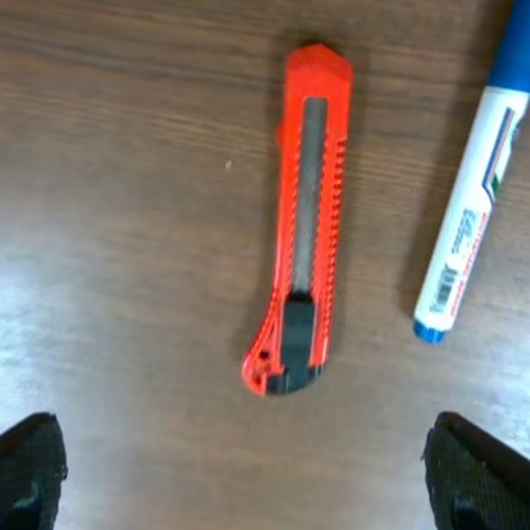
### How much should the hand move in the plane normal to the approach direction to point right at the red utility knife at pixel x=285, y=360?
0.016 meters right, then 0.061 meters down

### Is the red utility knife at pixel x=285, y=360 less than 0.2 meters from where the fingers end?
Yes

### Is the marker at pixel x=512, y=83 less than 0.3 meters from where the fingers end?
Yes

